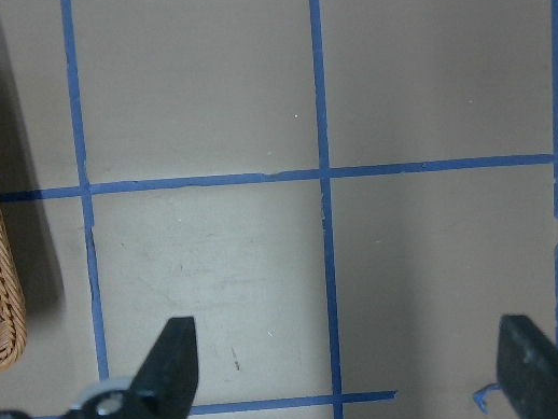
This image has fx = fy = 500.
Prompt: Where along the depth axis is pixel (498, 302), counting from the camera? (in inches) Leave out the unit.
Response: 20.2

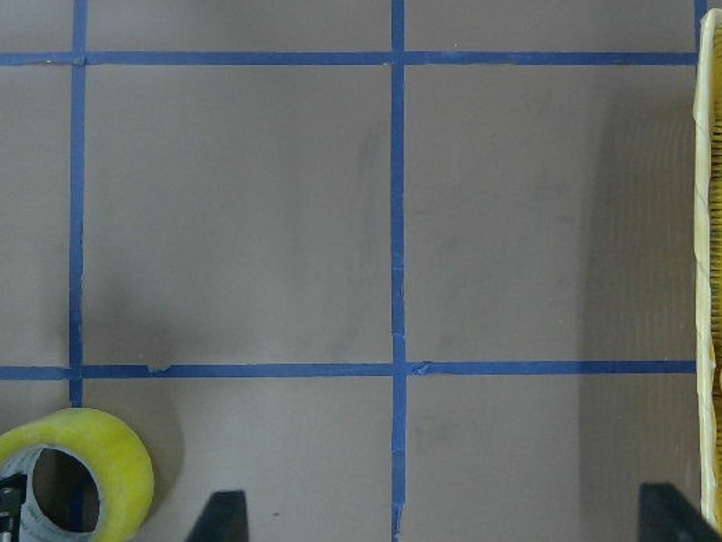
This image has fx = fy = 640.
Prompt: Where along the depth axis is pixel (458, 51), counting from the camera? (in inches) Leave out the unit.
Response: 19.3

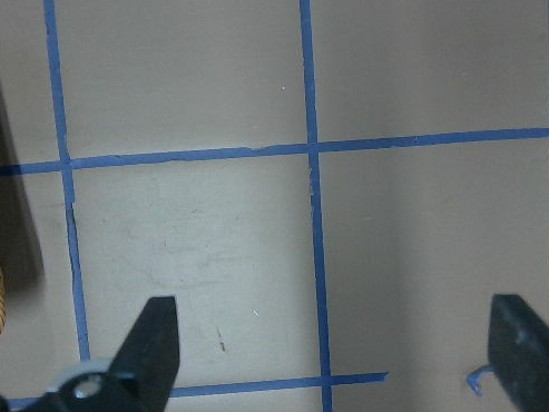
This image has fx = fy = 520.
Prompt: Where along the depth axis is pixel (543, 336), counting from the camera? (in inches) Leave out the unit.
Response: 4.6

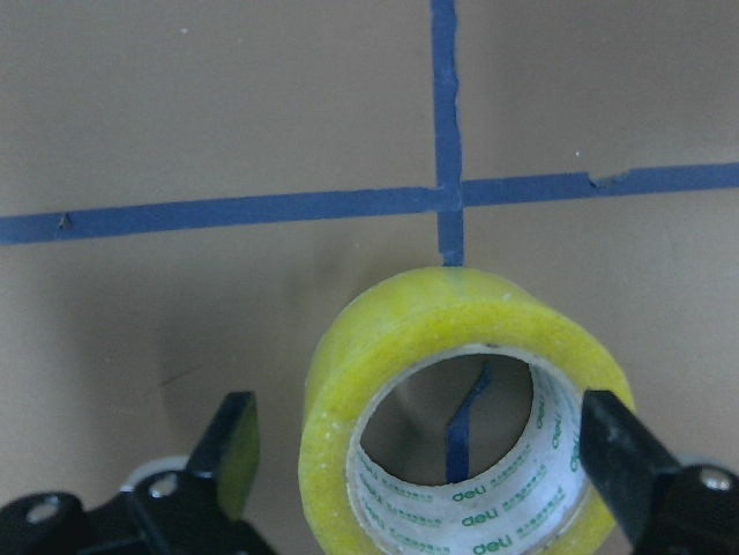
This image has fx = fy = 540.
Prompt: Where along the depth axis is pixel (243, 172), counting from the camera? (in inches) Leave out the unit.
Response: 7.5

